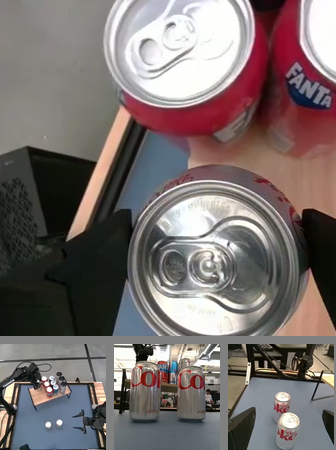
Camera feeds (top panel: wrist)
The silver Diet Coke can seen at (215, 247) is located 14 mm from the end effector's fingertips.
